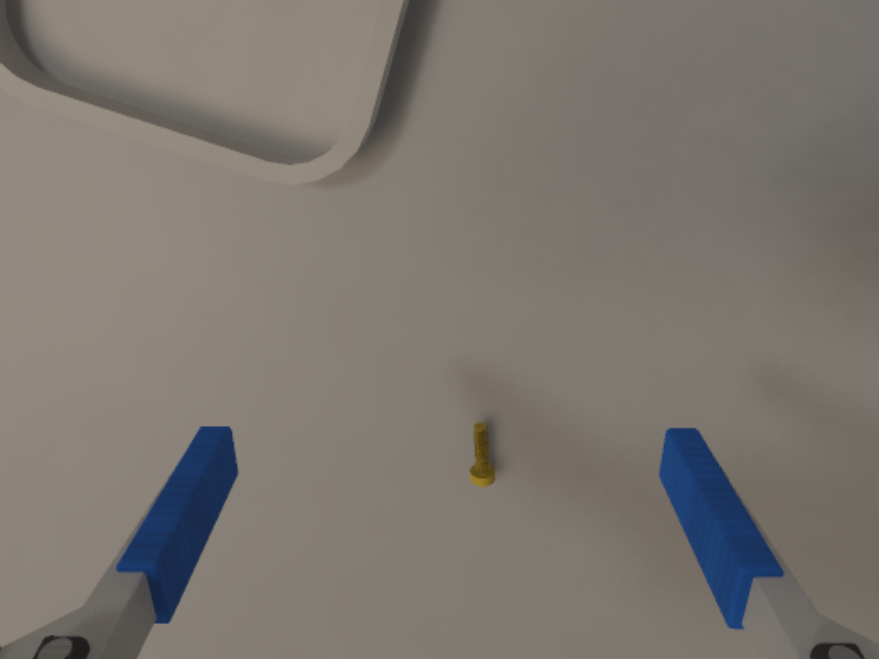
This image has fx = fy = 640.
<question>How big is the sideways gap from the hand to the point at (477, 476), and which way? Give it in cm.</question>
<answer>right by 1.3 cm</answer>
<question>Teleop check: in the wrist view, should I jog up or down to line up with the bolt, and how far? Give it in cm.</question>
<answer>down by 8.5 cm</answer>
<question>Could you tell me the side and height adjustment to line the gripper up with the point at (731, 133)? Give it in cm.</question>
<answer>right by 10.4 cm, up by 5.7 cm</answer>
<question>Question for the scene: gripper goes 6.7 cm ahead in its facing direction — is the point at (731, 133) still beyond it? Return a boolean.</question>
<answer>true</answer>
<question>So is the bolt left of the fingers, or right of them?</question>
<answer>right</answer>
